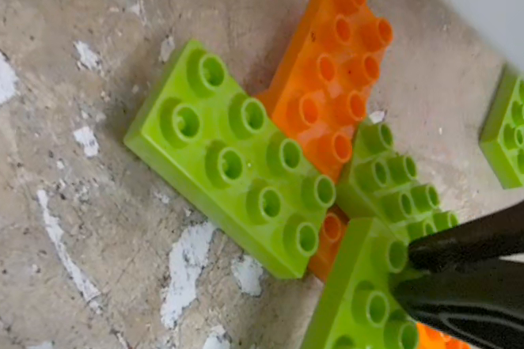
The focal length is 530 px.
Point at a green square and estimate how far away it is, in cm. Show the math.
Position in the image: (204, 132)
Endpoints: (156, 88), (317, 230)
Size in the image = sqrt((317 - 156)^2 + (230 - 88)^2) = 215 px
Physical size ≈ 5.8 cm
Depth = focal length * physical size / size in the image = 530 * 5.8 / 215 = 14.3 cm
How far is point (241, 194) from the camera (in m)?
0.145
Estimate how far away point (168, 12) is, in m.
0.159
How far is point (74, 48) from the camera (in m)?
0.141
